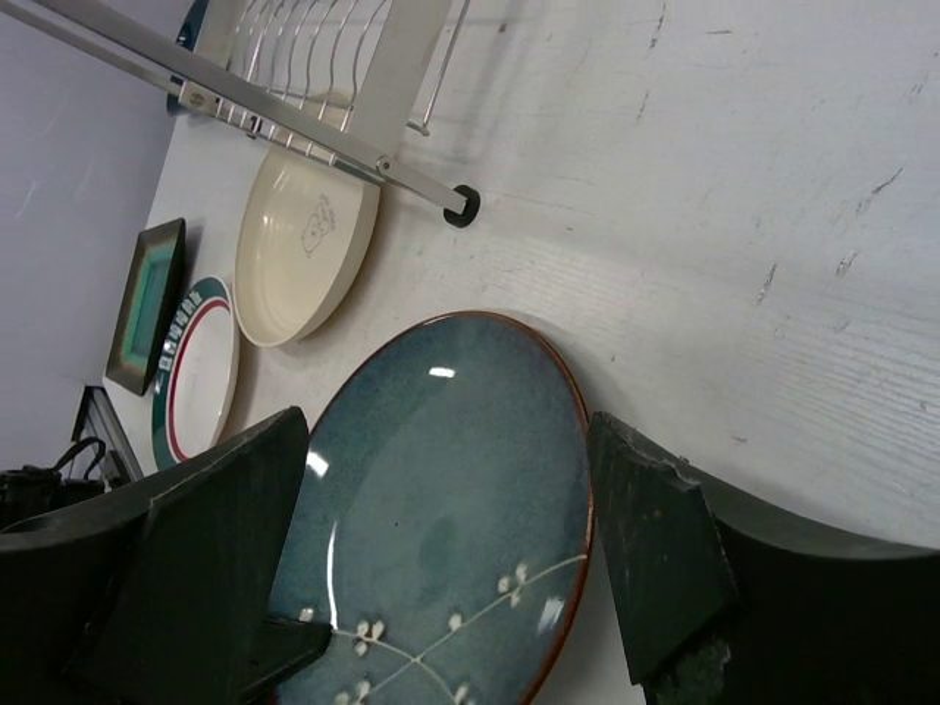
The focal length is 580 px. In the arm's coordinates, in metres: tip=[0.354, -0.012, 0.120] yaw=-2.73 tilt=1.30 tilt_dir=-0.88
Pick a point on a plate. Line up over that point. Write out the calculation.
Plate: pixel (442, 501)
Going straight down, the gripper lands at: (649, 463)
Error right in the image ≈ -0.106 m
Error up in the image ≈ -0.012 m
Image right, in the arm's axes = (cos(yaw), sin(yaw)) = (cos(-2.73), sin(-2.73)) = (-0.916, -0.400)
Image up, in the arm's axes = (-sin(yaw), cos(yaw)) = (0.400, -0.916)
Move = error right × image right + error up × image up = -0.106 × (-0.916, -0.400) + (-0.012) × (0.400, -0.916) = (0.092, 0.053) m
New position = tip + move = (0.354, -0.012) + (0.092, 0.053) = (0.446, 0.041) m
Distance to move = √(0.092² + 0.053²) = 0.106 m
Already lined up (within 0.02 m)? 0.106 ≥ 0.02, so no
